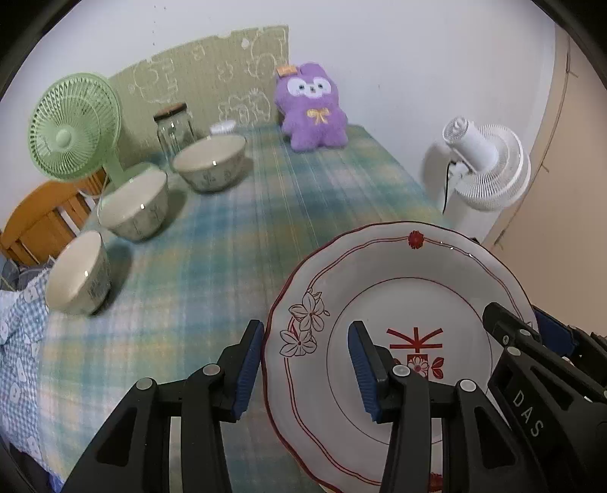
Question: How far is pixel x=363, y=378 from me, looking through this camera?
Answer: 82 mm

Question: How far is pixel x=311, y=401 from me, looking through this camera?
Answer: 100 mm

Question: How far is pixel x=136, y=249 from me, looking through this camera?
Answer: 288 mm

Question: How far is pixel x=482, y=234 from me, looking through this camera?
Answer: 1067 mm

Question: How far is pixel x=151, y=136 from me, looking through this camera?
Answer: 431 mm

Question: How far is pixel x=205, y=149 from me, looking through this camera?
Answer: 348 mm

